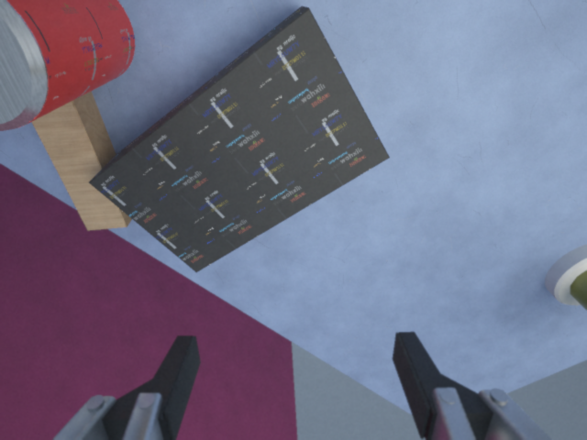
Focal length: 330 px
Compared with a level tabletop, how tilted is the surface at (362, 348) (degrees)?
0°
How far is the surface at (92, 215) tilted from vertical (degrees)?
90°
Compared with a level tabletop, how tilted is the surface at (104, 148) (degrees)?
90°
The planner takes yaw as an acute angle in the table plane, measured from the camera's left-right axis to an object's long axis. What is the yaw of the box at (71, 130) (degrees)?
87°
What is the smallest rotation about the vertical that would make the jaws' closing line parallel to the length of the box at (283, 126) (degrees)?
33°
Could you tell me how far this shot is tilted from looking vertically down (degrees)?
34°
